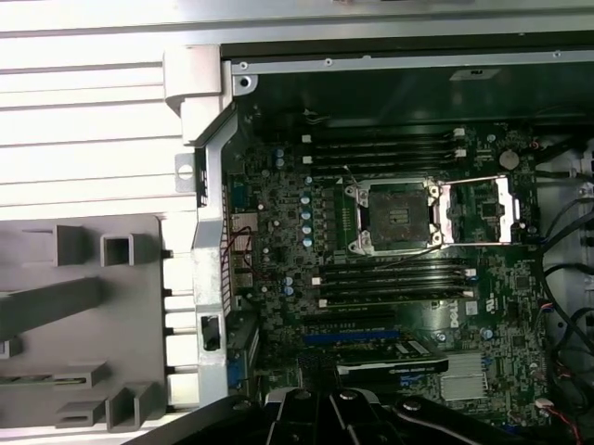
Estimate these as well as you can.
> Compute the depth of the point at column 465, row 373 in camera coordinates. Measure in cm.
35.4 cm
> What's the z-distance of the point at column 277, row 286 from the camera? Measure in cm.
35.9 cm
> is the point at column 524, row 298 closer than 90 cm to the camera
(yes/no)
yes
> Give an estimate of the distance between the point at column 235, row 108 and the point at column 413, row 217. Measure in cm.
21.2 cm
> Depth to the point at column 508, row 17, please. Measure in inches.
15.5 in
